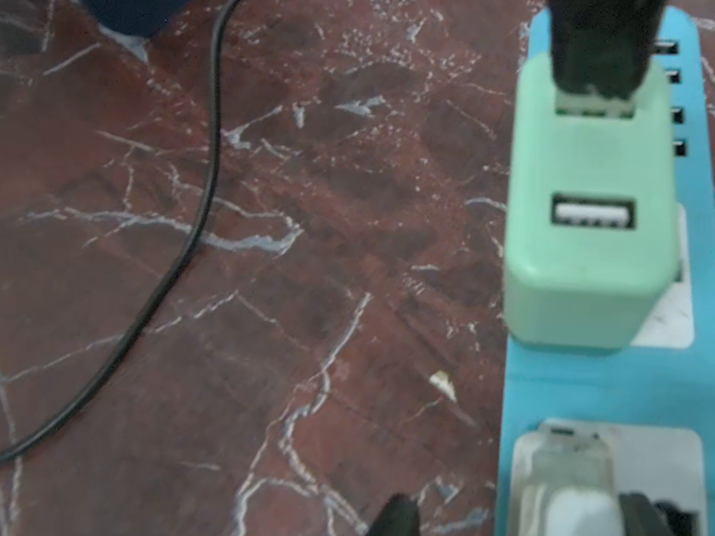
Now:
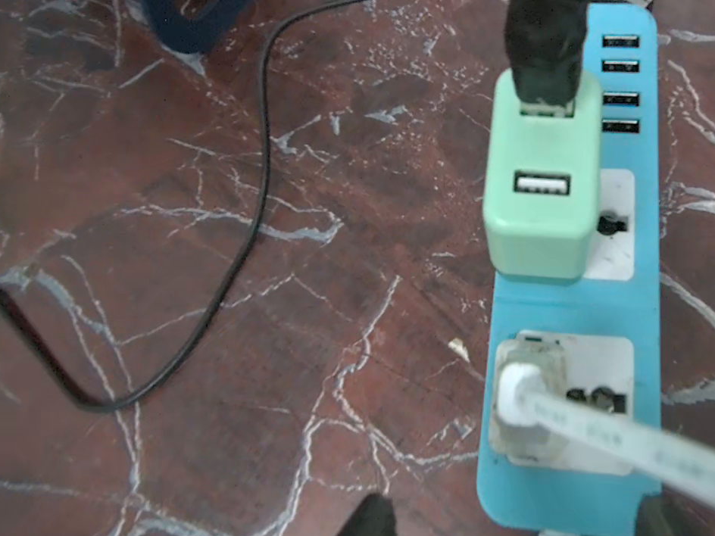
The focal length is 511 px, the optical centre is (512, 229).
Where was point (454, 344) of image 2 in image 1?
[436, 378]
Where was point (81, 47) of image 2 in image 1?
[3, 30]
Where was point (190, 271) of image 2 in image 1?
[107, 288]
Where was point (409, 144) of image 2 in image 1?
[386, 139]
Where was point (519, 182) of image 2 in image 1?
moved
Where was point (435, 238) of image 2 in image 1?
[415, 248]
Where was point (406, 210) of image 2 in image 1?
[380, 215]
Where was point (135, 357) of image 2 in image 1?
[23, 398]
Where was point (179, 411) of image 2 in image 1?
[73, 469]
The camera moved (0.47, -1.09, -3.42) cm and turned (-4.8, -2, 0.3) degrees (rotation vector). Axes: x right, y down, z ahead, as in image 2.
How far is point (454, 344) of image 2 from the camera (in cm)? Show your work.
Match in image 1: (436, 378)
Lens distortion: small, but non-square pixels can throw off triangulation
Depth ≈ 18.0 cm
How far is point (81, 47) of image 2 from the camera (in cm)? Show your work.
Match in image 1: (3, 30)
Lens distortion: small, but non-square pixels can throw off triangulation
Depth ≈ 23.7 cm
